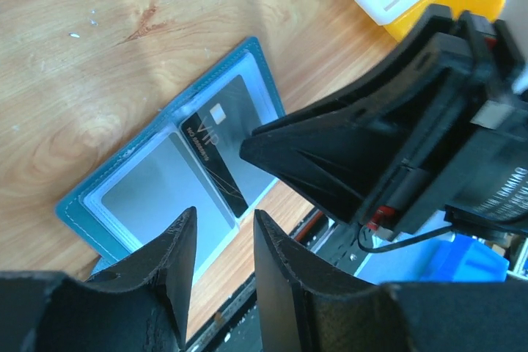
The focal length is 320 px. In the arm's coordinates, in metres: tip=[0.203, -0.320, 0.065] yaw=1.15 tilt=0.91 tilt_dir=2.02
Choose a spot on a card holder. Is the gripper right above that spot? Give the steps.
Card holder: pixel (177, 169)
Spot straight below the gripper: (173, 193)
Error right in the image ≈ 0.004 m
Error up in the image ≈ 0.014 m
Image right, in the arm's axes = (cos(yaw), sin(yaw)) = (cos(1.15), sin(1.15)) = (0.408, 0.913)
Image up, in the arm's axes = (-sin(yaw), cos(yaw)) = (-0.913, 0.408)
Move = error right × image right + error up × image up = 0.004 × (0.408, 0.913) + 0.014 × (-0.913, 0.408) = (-0.011, 0.009) m
Target = tip + move = (0.203, -0.320) + (-0.011, 0.009) = (0.192, -0.311) m
Distance to move = √((-0.011)² + 0.009²) = 0.014 m
Lined up (within 0.02 m)? 0.014 < 0.02, so yes
